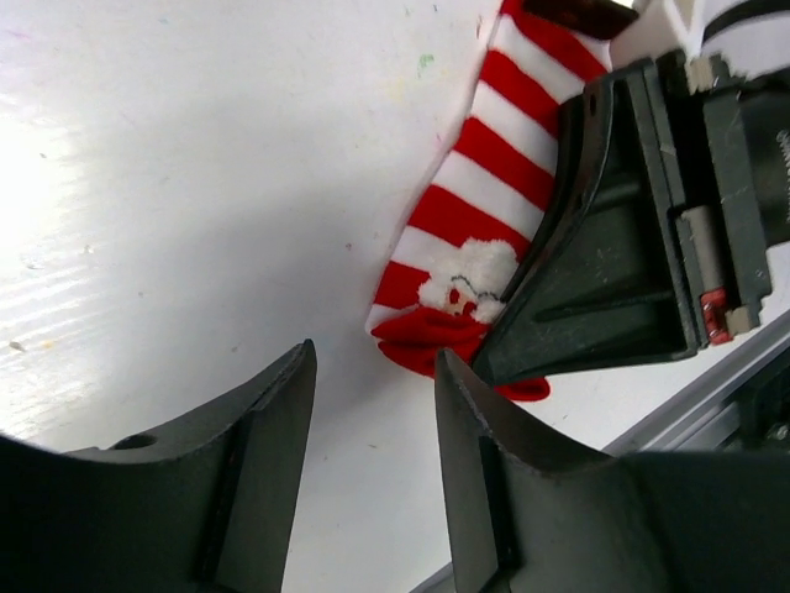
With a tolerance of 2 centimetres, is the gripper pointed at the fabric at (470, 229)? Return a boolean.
False

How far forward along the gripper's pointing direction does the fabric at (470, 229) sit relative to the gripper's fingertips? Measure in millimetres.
74 millimetres.

